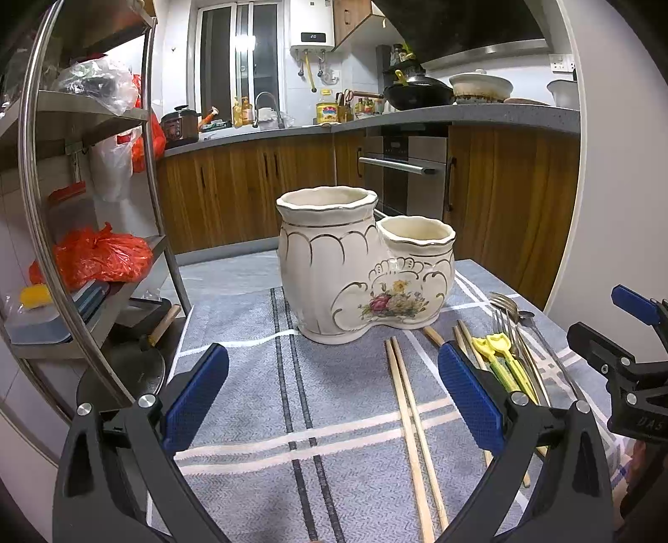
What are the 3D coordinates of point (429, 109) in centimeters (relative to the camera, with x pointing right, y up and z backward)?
(26.1, 44.5, -57.5)

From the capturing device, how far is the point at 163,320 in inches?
28.03

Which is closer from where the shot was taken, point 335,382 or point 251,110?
point 335,382

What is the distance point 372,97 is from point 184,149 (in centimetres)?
110.9

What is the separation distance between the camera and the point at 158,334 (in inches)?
26.49

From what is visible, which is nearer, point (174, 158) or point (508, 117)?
point (508, 117)

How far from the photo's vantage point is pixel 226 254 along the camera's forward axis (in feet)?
5.296

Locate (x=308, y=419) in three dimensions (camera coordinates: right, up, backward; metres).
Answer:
(-0.018, -0.109, -0.168)

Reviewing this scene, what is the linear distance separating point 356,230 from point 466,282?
0.711ft

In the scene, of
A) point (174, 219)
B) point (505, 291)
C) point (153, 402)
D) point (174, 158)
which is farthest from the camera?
point (174, 219)

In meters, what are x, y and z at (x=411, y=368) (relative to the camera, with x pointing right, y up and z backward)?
(0.068, -0.085, -0.209)

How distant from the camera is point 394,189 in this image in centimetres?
92.7

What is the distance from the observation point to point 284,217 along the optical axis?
0.197 m

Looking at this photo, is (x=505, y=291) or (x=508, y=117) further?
(x=508, y=117)

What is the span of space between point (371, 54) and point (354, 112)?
0.562 m

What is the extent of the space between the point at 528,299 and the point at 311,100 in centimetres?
204.7

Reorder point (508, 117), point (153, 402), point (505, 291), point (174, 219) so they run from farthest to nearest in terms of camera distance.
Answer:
point (174, 219), point (508, 117), point (505, 291), point (153, 402)

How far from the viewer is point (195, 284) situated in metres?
1.337

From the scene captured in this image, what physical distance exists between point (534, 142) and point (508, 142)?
2.78 inches

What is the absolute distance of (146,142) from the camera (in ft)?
1.882

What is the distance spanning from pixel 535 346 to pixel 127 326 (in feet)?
3.120

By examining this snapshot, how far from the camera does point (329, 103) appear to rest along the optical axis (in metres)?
1.612

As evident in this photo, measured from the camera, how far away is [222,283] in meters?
1.347
